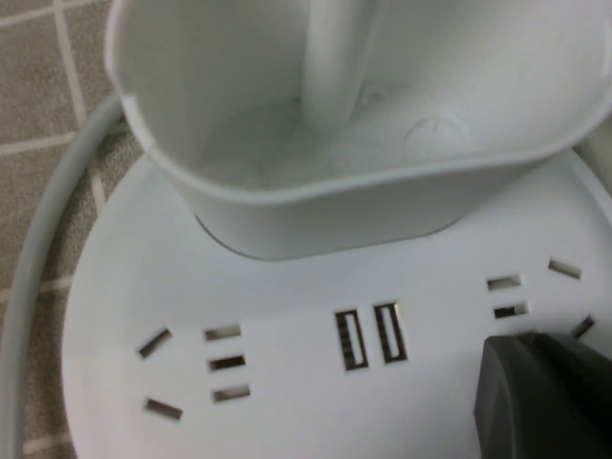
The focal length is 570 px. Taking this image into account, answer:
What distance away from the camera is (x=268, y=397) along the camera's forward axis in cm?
12.4

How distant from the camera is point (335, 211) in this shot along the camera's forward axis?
9.1cm

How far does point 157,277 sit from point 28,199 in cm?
5.5

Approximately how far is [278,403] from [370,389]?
2.0 centimetres

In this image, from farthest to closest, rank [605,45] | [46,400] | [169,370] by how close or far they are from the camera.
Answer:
[46,400] > [169,370] > [605,45]

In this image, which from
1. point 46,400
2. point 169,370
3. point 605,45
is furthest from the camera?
point 46,400

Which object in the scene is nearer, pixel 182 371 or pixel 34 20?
pixel 182 371

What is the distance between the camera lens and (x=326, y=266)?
0.424ft

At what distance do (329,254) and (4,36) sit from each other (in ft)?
0.372

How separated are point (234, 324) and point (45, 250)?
61 mm

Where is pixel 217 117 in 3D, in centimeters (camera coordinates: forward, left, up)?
(12.8, 2.0, 2.5)

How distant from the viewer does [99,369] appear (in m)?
0.124

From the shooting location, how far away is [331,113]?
12.7 centimetres

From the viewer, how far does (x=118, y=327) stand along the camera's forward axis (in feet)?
0.411

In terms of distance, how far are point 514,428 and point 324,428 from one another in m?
0.046

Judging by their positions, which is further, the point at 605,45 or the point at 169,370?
the point at 169,370

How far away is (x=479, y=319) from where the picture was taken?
0.423 feet

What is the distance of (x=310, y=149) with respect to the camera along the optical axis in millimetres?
135

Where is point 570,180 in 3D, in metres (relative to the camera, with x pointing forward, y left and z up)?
(0.136, -0.062, 0.011)

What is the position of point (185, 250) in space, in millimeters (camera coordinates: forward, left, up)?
(128, 27, -5)

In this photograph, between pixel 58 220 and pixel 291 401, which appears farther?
pixel 58 220

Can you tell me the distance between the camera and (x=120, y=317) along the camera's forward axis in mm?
126

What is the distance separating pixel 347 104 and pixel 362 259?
0.113 ft
